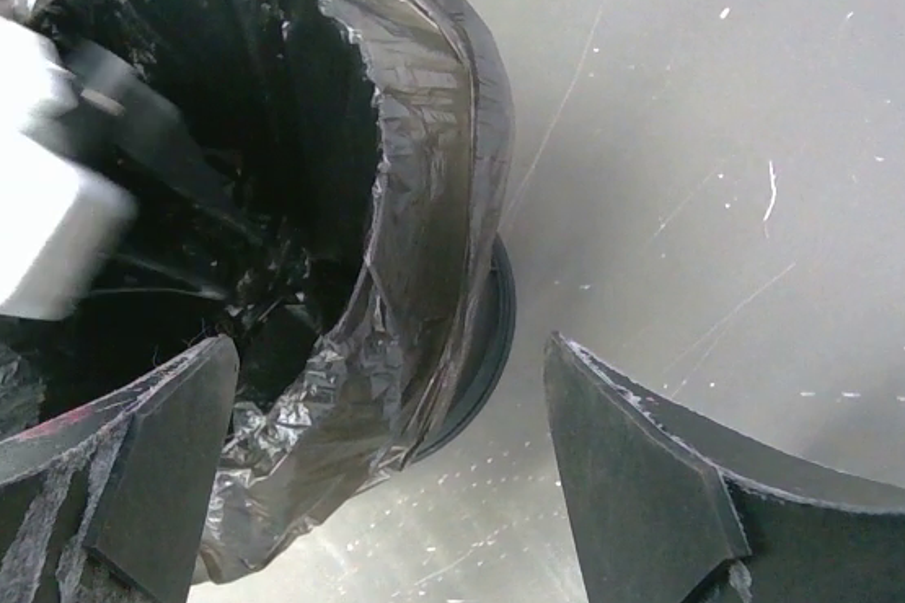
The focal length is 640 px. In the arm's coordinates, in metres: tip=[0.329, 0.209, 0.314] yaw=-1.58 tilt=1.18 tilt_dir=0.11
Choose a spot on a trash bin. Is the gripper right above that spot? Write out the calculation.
Trash bin: pixel (380, 325)
Going straight down, the gripper lands at: (513, 418)
Error right in the picture ≈ -0.020 m
Error up in the picture ≈ 0.018 m
Picture right, in the arm's axes = (cos(yaw), sin(yaw)) = (cos(-1.58), sin(-1.58)) = (-0.009, -1.000)
Picture up, in the arm's axes = (-sin(yaw), cos(yaw)) = (1.000, -0.009)
Move = error right × picture right + error up × picture up = -0.020 × (-0.009, -1.000) + 0.018 × (1.000, -0.009) = (0.018, 0.020) m
Goal = tip + move = (0.329, 0.209) + (0.018, 0.020) = (0.347, 0.229) m
Distance to move = √(0.018² + 0.020²) = 0.027 m
Lined up (within 0.02 m)? 0.027 ≥ 0.02, so no
